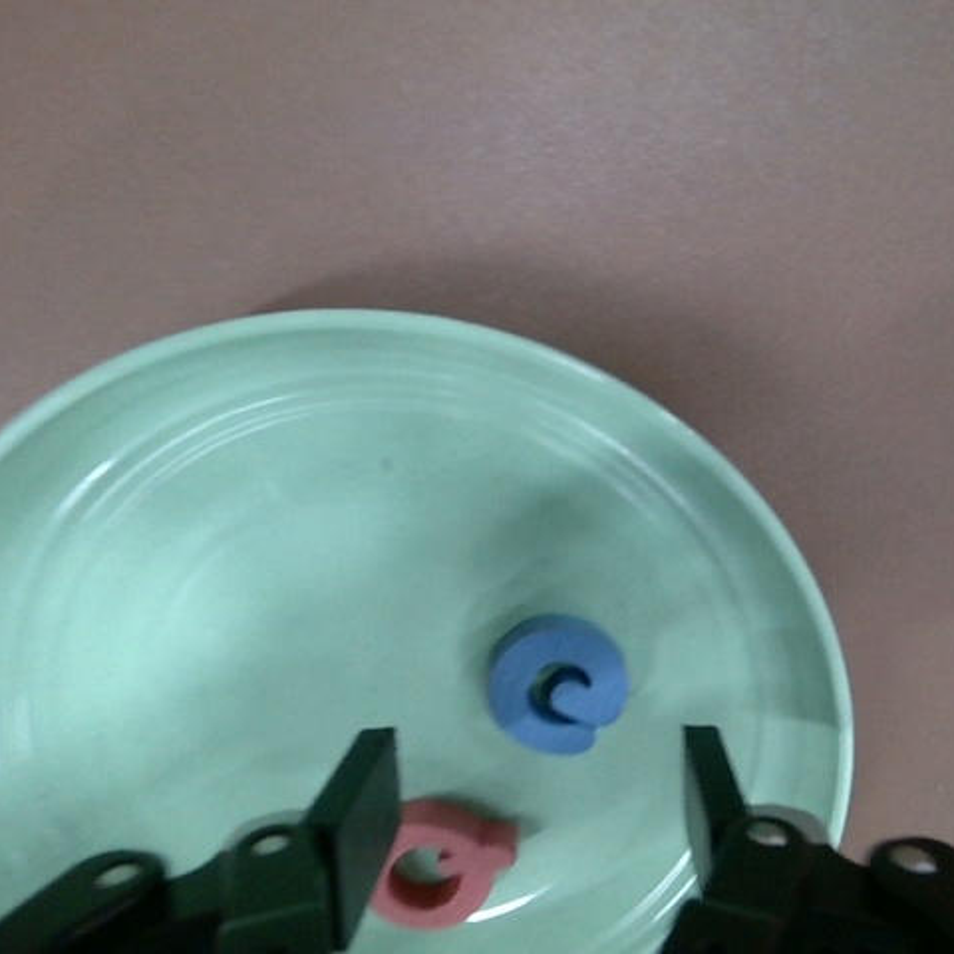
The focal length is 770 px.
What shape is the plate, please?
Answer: The plate is round.
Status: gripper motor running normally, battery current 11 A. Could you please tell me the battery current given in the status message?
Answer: The battery current is 11 A.
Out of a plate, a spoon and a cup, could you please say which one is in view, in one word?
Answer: Plate
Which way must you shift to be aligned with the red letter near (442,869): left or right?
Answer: Left, no doubt.
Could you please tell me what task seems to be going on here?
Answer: Handling small foam-like pieces
